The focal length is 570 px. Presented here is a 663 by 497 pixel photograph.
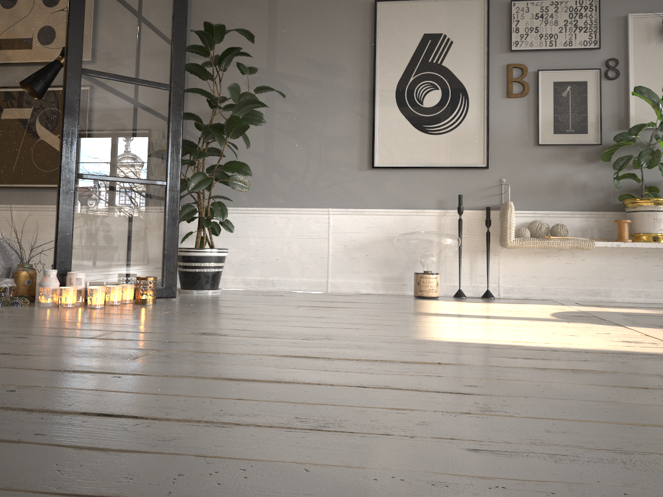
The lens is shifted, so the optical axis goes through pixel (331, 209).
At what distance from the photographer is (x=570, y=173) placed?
391 cm

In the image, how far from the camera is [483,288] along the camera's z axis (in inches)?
154

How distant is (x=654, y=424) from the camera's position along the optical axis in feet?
3.46

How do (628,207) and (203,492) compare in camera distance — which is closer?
(203,492)

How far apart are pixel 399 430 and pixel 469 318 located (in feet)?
5.75

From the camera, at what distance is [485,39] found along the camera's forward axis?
159 inches

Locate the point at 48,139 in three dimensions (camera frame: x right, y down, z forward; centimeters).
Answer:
(-220, -54, 446)

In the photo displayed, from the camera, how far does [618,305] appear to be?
11.3ft

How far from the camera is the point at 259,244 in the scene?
4.18 meters

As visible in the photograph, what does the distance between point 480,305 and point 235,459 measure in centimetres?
266

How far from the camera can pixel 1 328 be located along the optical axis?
2.05 metres

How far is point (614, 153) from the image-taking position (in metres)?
3.88

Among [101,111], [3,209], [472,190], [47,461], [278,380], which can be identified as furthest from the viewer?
[3,209]

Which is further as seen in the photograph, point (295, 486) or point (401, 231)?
point (401, 231)

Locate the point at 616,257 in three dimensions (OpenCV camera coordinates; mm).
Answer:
(1904, 324, 3825)

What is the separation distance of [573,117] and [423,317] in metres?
2.08

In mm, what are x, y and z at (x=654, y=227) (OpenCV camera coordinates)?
(1986, 111, 3525)

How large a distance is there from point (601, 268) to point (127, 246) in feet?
9.88

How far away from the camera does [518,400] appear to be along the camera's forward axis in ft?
3.96

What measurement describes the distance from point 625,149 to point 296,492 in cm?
382

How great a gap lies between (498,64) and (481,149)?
0.62 m

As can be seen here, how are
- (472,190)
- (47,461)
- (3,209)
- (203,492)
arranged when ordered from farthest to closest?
(3,209), (472,190), (47,461), (203,492)
